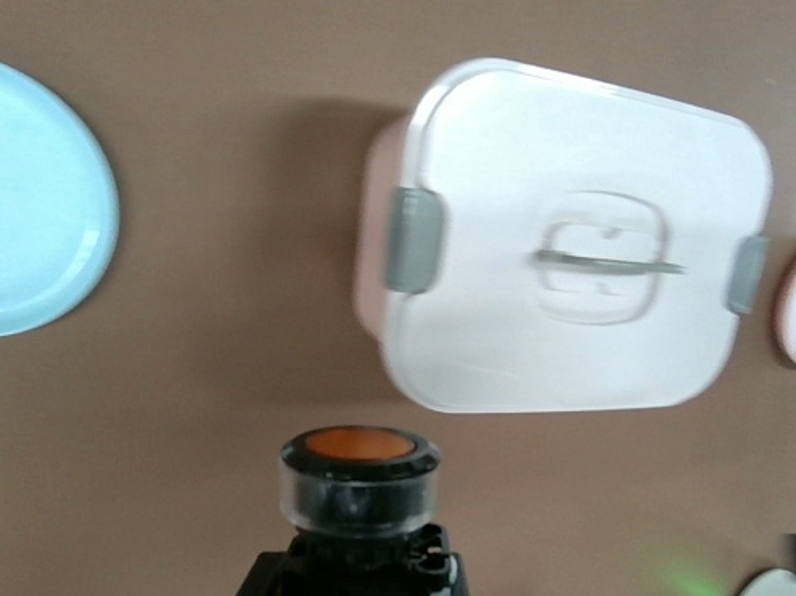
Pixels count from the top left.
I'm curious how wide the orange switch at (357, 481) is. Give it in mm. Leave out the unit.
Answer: 33
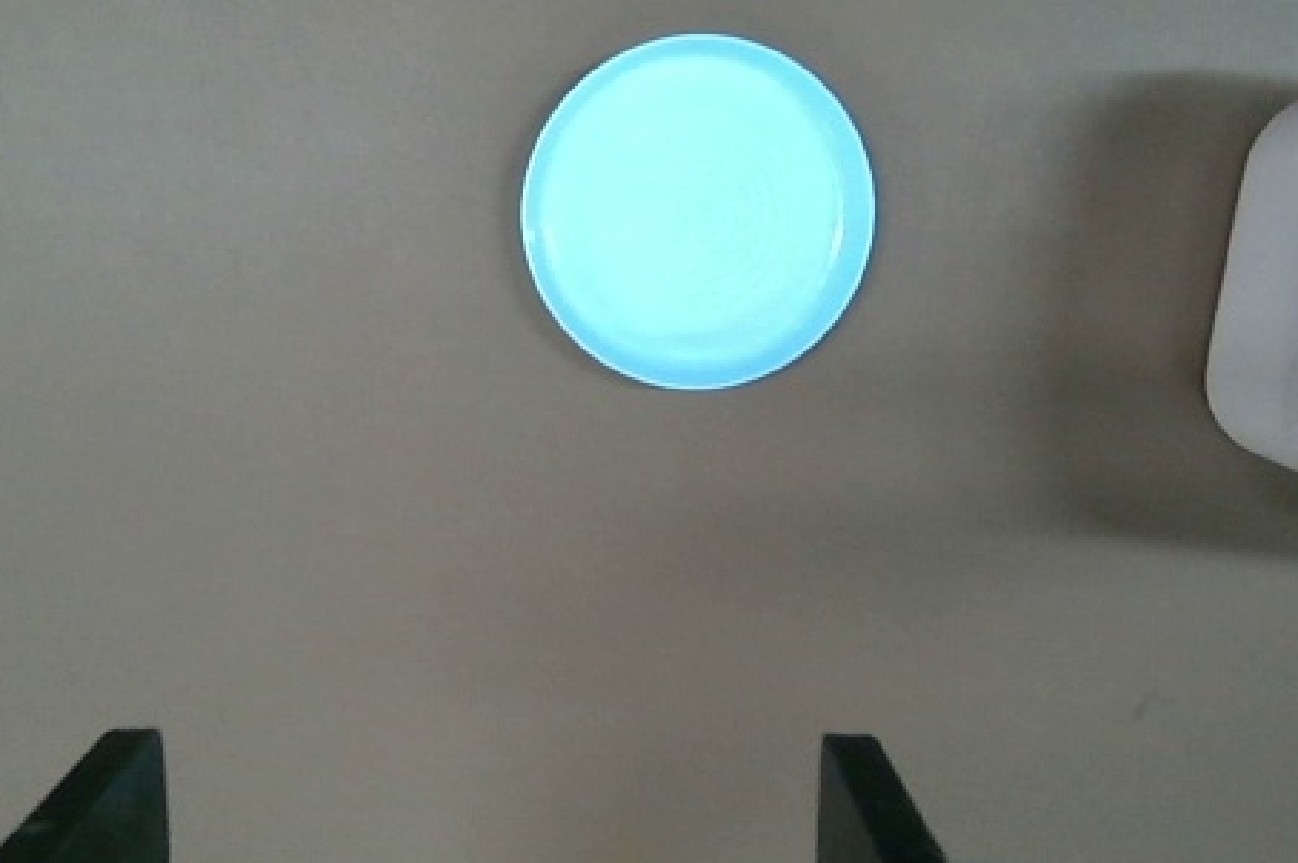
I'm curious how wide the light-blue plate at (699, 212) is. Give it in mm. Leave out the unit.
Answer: 185
